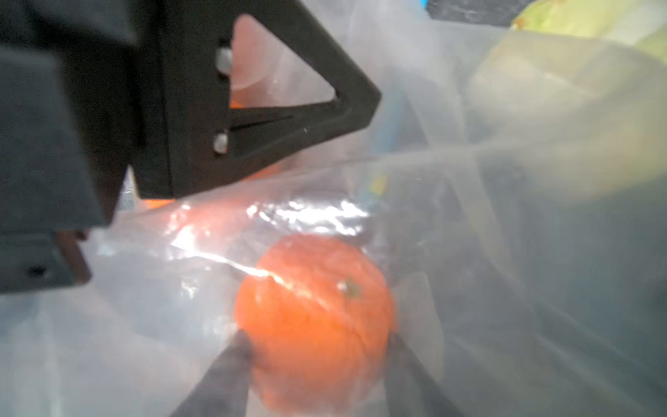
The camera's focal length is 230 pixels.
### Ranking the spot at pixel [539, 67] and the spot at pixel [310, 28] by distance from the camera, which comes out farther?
The spot at pixel [539, 67]

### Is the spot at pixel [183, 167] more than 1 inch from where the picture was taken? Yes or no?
Yes

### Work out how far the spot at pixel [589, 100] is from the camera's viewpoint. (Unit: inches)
3.8 inches

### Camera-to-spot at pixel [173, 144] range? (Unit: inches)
2.4 inches

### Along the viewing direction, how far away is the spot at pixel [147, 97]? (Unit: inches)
2.0 inches

